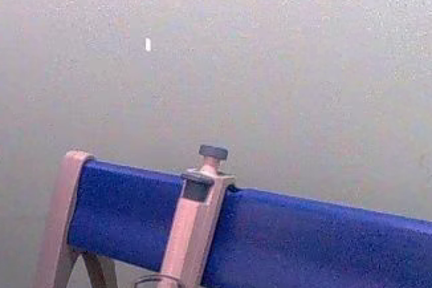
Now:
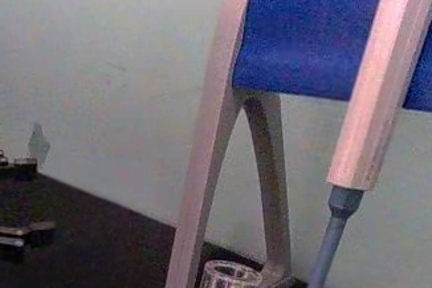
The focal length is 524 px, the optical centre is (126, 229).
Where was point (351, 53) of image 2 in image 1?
[162, 234]
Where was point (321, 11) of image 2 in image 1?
[138, 193]
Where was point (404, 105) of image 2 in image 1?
[201, 284]
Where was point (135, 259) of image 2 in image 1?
out of view
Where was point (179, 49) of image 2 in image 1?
[28, 179]
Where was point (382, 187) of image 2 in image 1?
out of view
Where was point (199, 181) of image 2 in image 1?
out of view
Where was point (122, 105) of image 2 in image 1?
out of view
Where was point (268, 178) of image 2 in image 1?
out of view
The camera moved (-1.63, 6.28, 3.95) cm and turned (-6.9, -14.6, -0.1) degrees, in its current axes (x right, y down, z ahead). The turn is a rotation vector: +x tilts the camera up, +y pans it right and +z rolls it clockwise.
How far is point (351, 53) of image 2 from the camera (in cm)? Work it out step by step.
Same point in image 1: (162, 234)
Lens distortion: small
Corrected for the turn = (162, 234) rotated by (6.9, 14.6, 0.1) degrees = (303, 169)
Disparity in y = 169 - 53 = 116 px
Pixels from centre = 169 - 229 = -60 px
Depth = (focal length * move down - pixels from centre * move ahead) / disparity = (524 * 6.28 - (-60) * 3.95) / 116 = (3290.72 - (-237)) / 116 = 3527.72 / 116 = 30.4 cm
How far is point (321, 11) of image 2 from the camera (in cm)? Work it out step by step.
Same point in image 1: (138, 193)
Lens distortion: small
Corrected for the turn = (138, 193) rotated by (6.9, 14.6, 0.1) degrees = (277, 126)
Disparity in y = 126 - 11 = 115 px
Pixels from centre = 126 - 229 = -103 px
Depth = (focal length * move down - pixels from centre * move ahead) / disparity = (524 * 6.28 - (-103) * 3.95) / 115 = (3290.72 - (-406.85)) / 115 = 3697.57 / 115 = 32.2 cm
